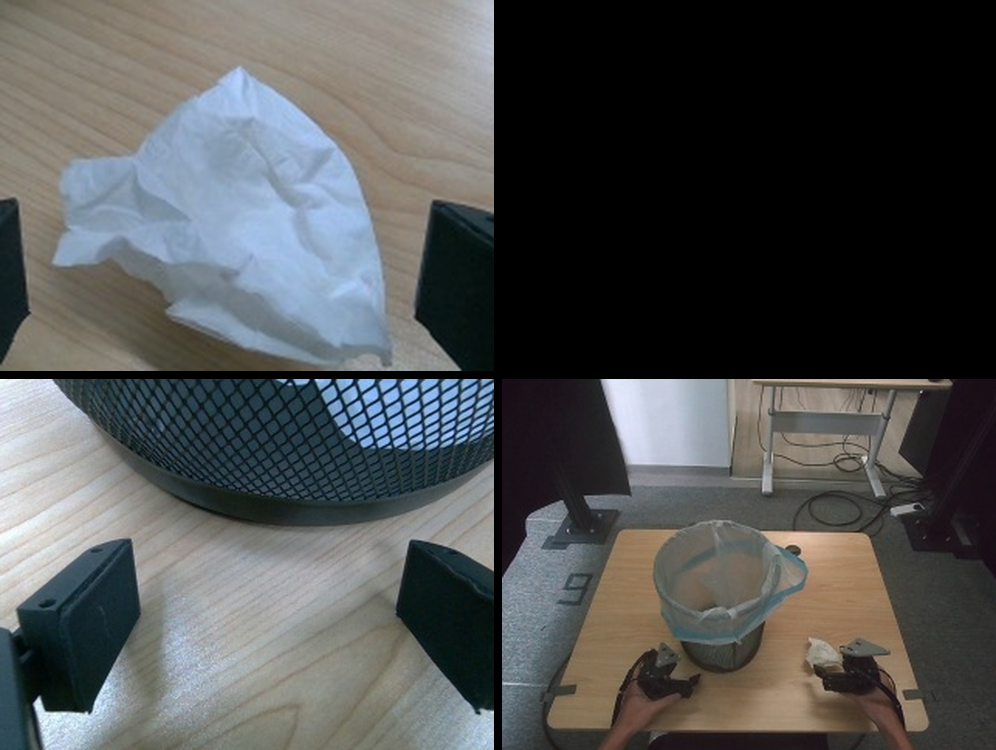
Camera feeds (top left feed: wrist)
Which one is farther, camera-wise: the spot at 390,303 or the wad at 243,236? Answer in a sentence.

The farther one is the spot at 390,303.

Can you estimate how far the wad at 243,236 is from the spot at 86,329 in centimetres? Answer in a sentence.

I'd say 5 cm.

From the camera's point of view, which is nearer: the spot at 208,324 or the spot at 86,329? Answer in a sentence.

The spot at 208,324 sits closer.

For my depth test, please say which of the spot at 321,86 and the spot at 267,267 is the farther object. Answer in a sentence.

I think the spot at 321,86.

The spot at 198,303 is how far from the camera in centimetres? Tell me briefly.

About 11 cm.

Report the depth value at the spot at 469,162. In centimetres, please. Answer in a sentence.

That's 18 cm.

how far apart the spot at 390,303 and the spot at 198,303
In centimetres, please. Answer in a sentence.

I get 6 cm.

